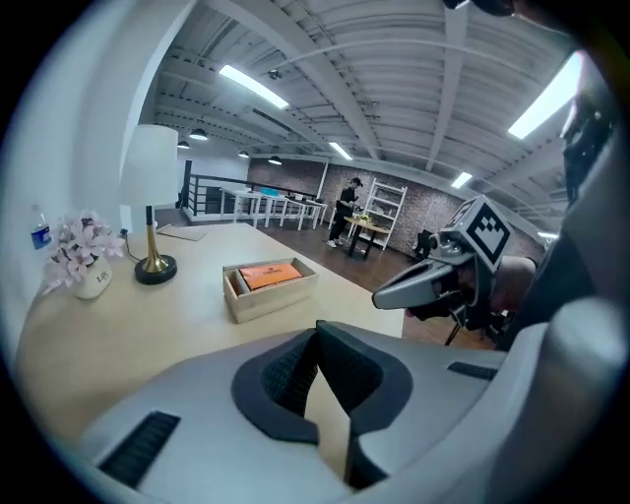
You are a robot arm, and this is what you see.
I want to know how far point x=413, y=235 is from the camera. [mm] roughly 3963 mm
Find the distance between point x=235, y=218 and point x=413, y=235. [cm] roughly 461.6 cm
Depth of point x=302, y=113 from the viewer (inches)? roughly 101.2 in
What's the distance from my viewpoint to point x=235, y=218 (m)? roughly 2.419 m
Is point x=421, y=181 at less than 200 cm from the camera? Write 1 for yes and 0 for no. 0
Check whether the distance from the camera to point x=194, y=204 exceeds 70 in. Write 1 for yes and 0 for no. 1
